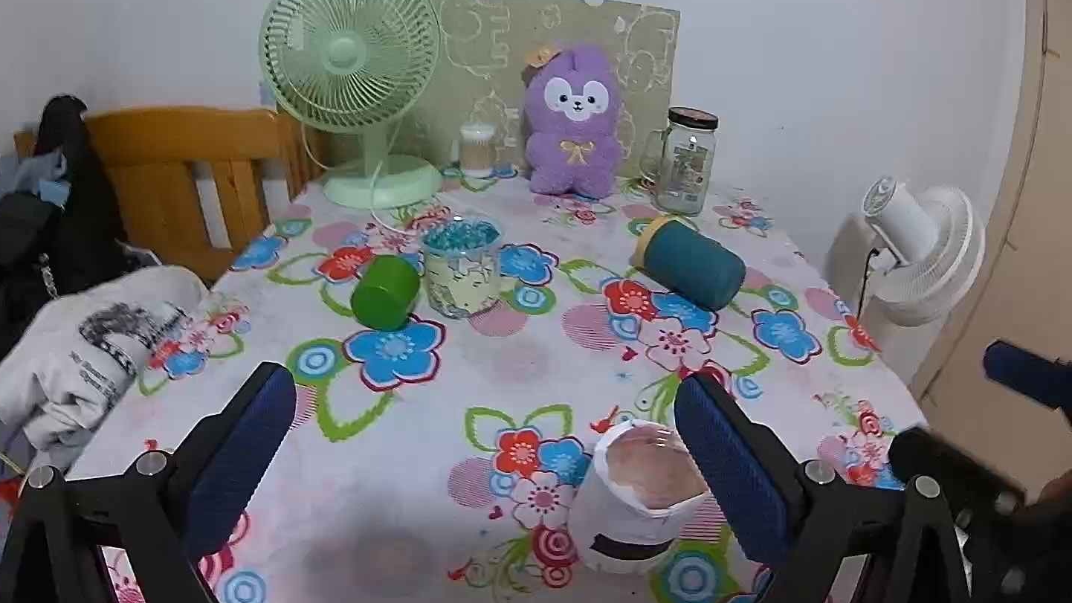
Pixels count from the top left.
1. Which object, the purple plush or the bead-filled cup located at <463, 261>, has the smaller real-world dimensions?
The bead-filled cup.
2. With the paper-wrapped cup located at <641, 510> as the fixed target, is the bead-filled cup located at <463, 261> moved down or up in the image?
Down.
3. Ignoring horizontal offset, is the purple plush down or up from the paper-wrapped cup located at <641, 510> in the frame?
Up.
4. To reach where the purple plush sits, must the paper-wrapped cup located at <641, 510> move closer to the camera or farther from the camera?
Farther.
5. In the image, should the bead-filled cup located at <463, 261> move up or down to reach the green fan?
Up.
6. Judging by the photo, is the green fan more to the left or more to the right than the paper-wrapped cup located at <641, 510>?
Left.
